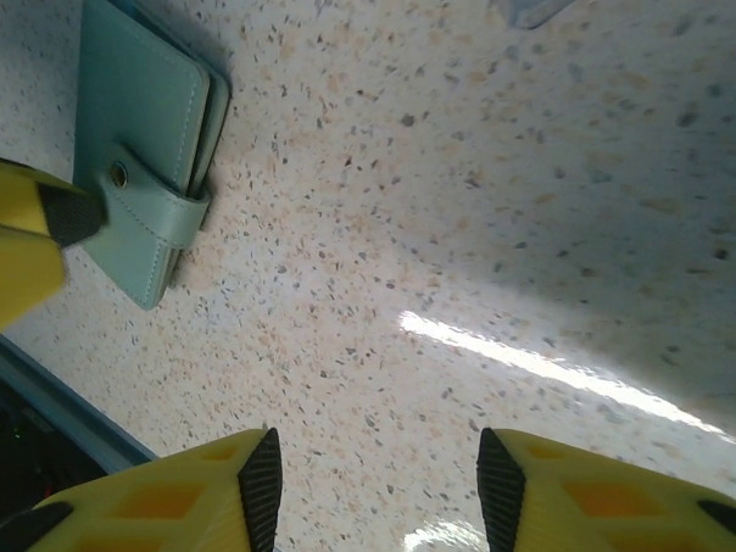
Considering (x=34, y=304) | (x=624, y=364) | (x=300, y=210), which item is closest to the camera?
(x=624, y=364)

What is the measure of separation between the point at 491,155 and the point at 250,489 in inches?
3.49

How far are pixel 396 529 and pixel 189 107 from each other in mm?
160

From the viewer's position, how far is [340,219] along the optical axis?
0.147m

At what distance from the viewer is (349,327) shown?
15.6 cm

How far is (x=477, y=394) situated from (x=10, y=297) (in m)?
0.126

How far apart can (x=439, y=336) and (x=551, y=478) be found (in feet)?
0.227

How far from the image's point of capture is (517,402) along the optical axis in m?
0.127

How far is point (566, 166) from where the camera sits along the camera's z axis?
10.5cm

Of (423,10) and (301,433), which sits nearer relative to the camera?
(423,10)

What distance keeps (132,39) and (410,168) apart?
0.113 meters

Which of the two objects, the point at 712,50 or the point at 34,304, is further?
the point at 34,304

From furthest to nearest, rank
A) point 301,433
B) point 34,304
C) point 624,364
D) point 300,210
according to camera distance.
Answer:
point 301,433 → point 300,210 → point 34,304 → point 624,364

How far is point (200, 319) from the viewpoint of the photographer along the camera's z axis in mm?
207

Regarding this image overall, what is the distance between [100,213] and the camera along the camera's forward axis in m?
0.197

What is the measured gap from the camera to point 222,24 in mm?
157

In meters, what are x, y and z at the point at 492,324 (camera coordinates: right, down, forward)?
(0.033, 0.013, 0.125)

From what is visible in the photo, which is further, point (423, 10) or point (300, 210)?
point (300, 210)

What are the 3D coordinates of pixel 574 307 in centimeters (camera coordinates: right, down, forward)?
(4.9, 0.7, 11.2)

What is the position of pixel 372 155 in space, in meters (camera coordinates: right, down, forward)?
(0.001, -0.034, 0.135)

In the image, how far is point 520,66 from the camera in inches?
4.16

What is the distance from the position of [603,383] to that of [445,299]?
44mm

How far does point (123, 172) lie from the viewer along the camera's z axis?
0.178 m
